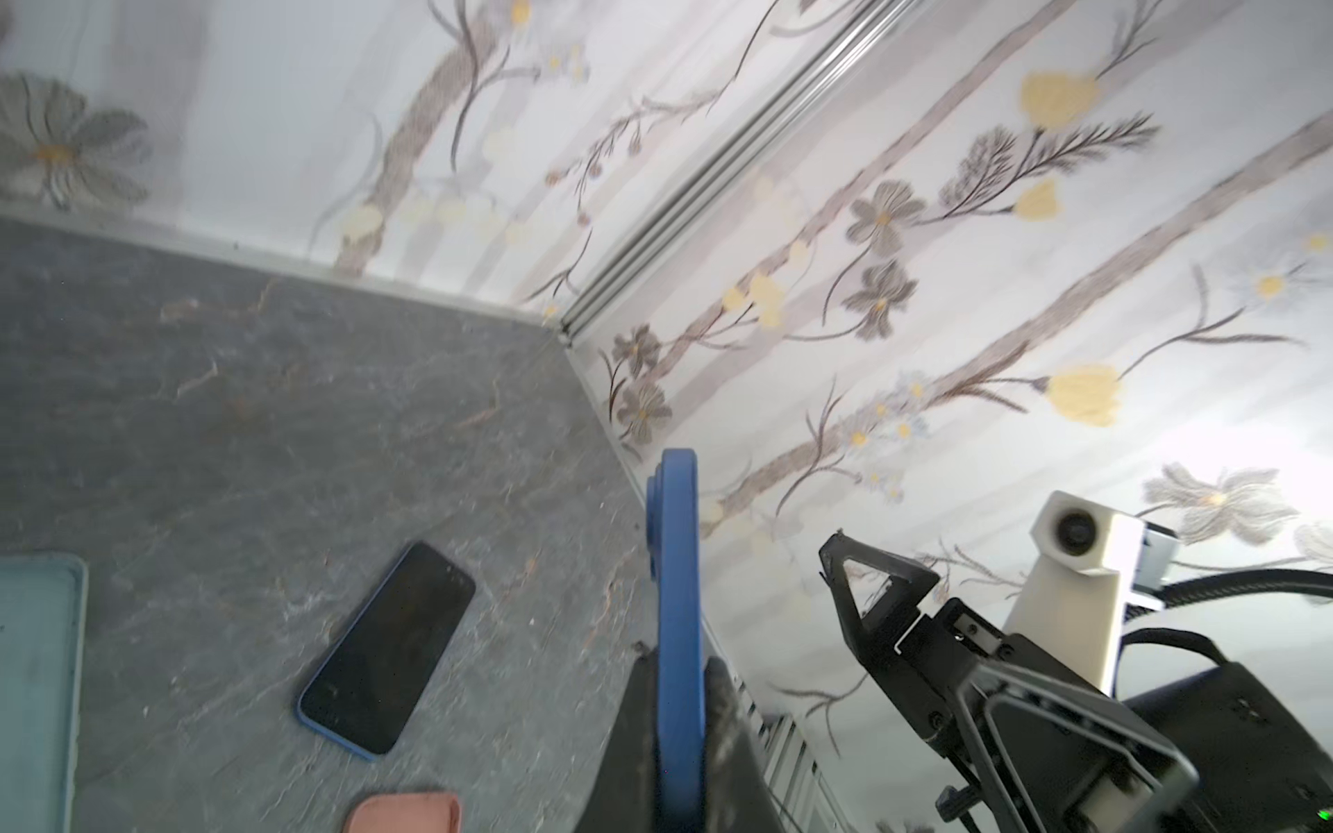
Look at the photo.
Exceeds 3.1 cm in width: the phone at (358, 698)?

yes

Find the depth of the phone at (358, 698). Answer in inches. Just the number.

13

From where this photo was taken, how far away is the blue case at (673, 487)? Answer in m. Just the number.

0.09

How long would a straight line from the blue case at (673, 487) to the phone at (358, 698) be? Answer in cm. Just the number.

37

